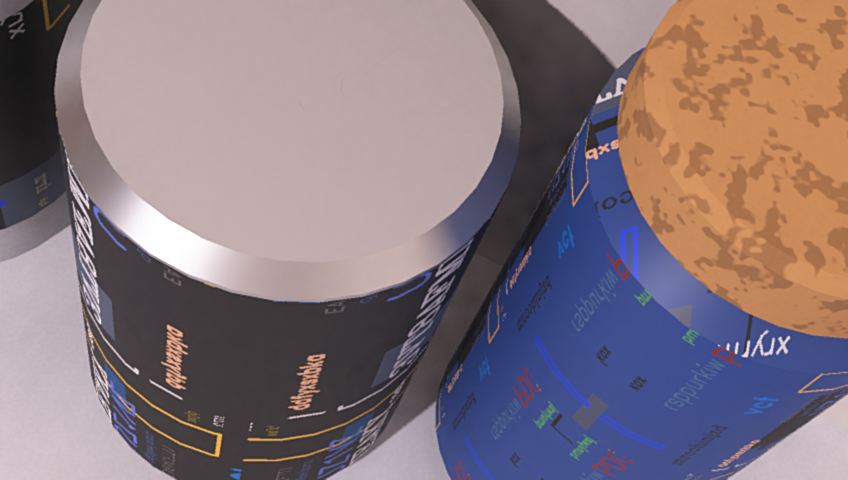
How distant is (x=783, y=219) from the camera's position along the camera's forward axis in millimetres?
153

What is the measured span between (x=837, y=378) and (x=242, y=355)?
0.299ft

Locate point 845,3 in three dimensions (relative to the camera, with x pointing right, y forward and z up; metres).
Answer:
(0.063, 0.175, 0.035)

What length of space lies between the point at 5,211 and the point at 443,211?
12.5 centimetres

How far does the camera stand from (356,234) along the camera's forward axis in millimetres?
172

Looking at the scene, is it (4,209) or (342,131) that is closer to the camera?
(342,131)

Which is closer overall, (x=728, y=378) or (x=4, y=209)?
(x=728, y=378)

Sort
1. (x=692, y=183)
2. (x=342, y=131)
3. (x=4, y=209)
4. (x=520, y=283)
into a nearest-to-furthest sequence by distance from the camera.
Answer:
(x=692, y=183), (x=342, y=131), (x=520, y=283), (x=4, y=209)

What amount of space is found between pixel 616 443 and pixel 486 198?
2.05 inches

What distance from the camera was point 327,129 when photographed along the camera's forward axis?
0.590ft

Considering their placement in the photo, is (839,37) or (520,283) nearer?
(839,37)

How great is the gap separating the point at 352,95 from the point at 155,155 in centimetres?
3.2

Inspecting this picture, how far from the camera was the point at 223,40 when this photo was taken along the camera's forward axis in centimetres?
18.4

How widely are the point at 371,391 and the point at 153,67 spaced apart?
0.245 ft

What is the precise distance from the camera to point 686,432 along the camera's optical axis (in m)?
0.19

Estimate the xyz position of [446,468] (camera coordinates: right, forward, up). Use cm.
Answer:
(0.5, 26.7, -5.2)

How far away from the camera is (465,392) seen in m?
0.25

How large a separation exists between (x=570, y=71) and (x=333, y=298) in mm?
87

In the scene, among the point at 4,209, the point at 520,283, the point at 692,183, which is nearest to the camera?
the point at 692,183

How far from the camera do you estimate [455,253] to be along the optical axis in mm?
180

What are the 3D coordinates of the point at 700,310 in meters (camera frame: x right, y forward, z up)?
(0.039, 0.166, -0.010)

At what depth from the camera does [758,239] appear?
0.497ft

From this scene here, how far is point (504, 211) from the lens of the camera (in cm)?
28.3
